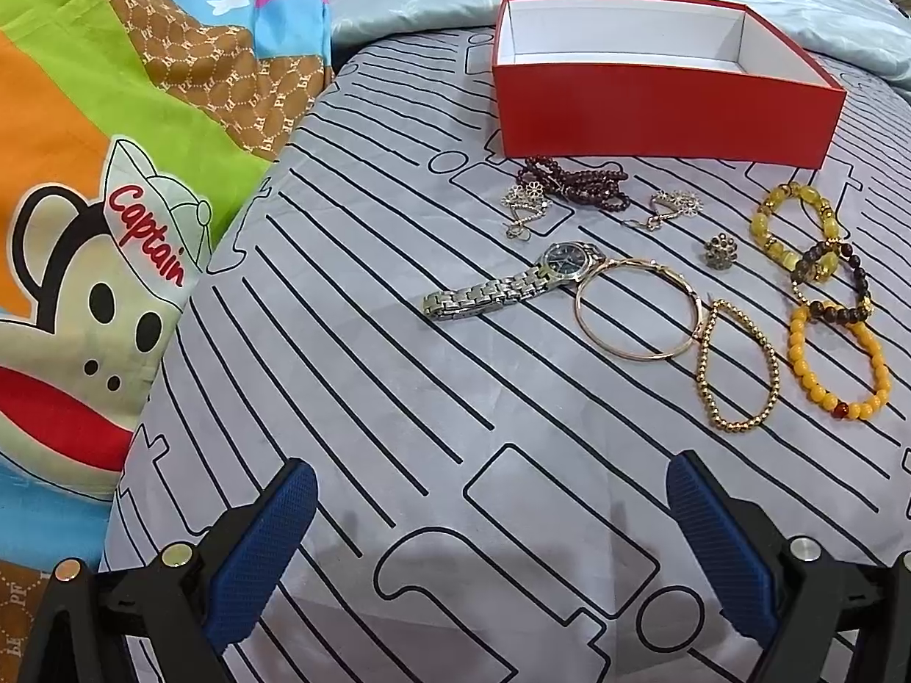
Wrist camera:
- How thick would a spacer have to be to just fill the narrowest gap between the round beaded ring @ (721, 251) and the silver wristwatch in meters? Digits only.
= 0.054
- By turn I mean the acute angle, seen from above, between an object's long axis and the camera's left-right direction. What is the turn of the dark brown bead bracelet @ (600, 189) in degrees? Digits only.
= 30
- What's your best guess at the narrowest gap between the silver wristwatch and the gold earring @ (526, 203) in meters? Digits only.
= 0.021
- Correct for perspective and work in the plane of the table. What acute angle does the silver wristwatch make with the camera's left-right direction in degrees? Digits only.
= 14
